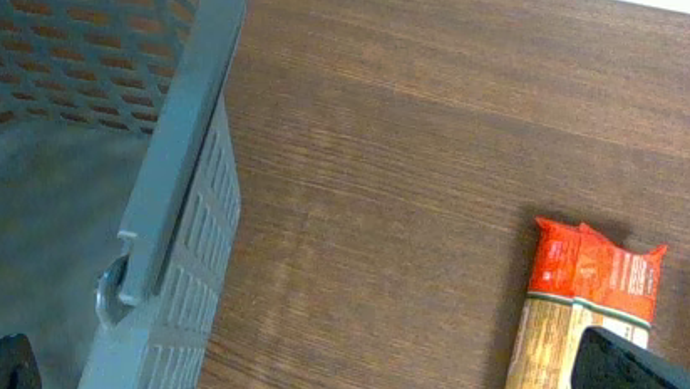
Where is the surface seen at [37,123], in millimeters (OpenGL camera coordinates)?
(-264, 61, -446)

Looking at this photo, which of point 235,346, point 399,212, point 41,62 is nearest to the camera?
point 41,62

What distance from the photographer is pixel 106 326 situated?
16.0 cm

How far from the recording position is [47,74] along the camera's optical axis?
1.220ft

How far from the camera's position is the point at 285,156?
47.7cm

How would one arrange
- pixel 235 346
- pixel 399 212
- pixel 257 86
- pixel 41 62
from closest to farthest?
pixel 41 62, pixel 235 346, pixel 399 212, pixel 257 86

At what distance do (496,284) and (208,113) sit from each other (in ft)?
1.07

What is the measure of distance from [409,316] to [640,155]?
0.797 ft

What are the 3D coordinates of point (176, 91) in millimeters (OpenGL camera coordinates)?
(-56, 34, -177)

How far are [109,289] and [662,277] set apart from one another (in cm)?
43.1

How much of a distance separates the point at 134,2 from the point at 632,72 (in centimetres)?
43.3

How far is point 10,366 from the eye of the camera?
0.09m

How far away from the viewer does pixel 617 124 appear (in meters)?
0.48

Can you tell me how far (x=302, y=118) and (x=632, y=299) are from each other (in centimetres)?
29.4

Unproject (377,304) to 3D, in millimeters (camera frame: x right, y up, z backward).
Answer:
(25, -86, -438)

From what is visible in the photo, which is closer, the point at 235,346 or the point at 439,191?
the point at 235,346

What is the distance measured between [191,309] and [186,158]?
0.538 ft

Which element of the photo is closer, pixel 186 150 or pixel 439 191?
pixel 186 150

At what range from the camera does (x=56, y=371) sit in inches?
15.34

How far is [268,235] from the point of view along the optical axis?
454mm

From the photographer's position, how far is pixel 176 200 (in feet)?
0.56

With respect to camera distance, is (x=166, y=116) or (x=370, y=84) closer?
(x=166, y=116)

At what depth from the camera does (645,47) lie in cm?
50.8
